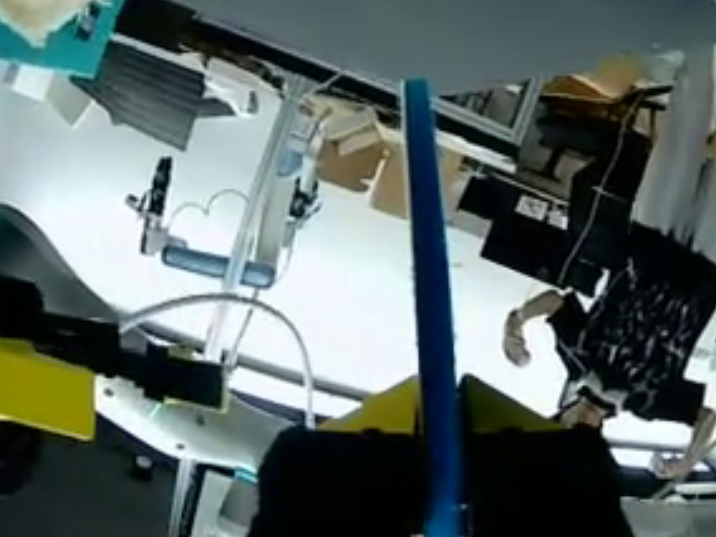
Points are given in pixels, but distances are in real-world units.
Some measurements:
[request] How far is the point at (x=6, y=139) to the point at (x=46, y=318)?
[reply] 365 cm
[request] distance from camera to the point at (x=6, y=139)?
[reply] 299 cm
[request] What depth would a depth sensor at the camera report for the point at (x=533, y=182)?
[reply] 277 cm
[request] How much distance separates the camera from the point at (x=46, y=318)?
[reply] 24 cm
[request] Range to the point at (x=422, y=56)?
[reply] 47 cm
[request] What is the depth value of the point at (x=359, y=13)?
[reply] 39 cm
[request] How far off is the point at (x=46, y=137) from whoever took this picture?
[reply] 302 cm
